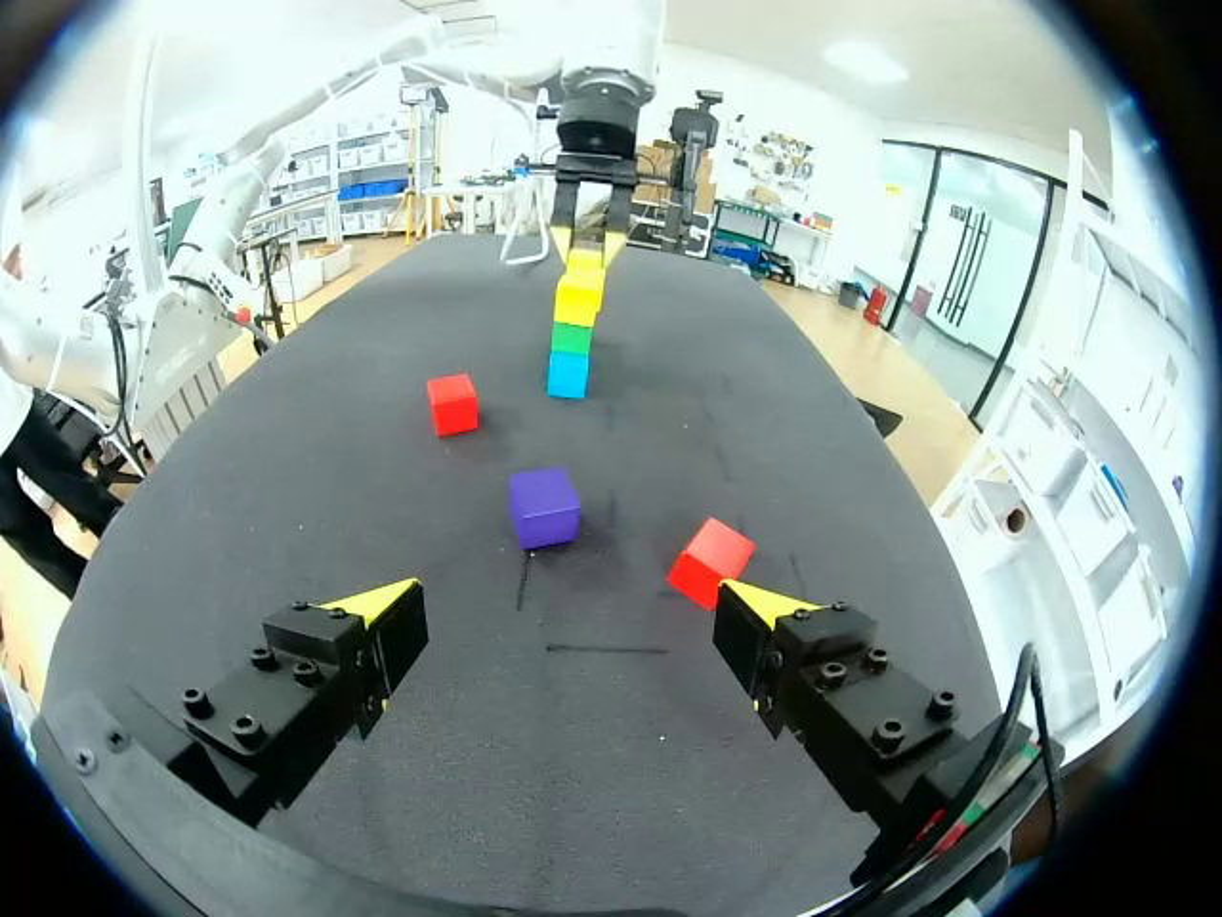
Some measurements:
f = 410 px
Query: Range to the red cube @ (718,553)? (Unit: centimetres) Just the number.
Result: 18.3
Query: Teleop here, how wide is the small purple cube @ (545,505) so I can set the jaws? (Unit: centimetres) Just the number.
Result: 3.4
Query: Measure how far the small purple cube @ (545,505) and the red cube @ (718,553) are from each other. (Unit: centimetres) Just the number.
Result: 8.8
